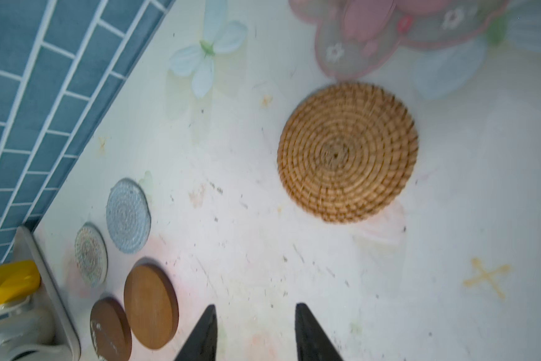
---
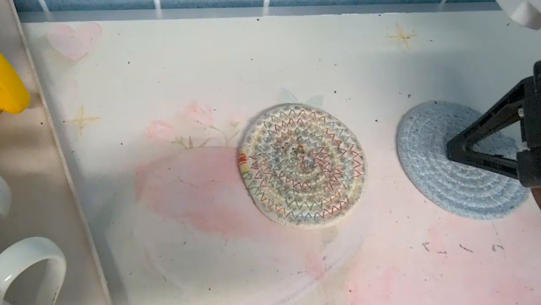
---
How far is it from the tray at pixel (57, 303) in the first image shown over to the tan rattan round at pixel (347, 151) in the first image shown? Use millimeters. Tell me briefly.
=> It comes to 634 mm.
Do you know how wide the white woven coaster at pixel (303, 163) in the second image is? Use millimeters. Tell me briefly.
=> I'd estimate 106 mm.
